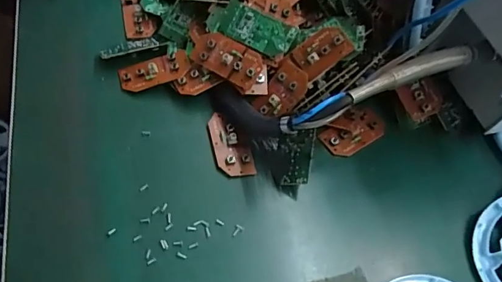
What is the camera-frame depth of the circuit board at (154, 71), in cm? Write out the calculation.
Edges: (120, 83), (190, 61)
Real size parallel to the image plane ≈ 6.2 cm
Size in pixels = √((190 − 120)² + (83 − 61)²) = 73 px
Focal length ≈ 430 px
Depth = focal length × real size / size in pixels = 430 × 6.2 / 73 = 36.5 cm
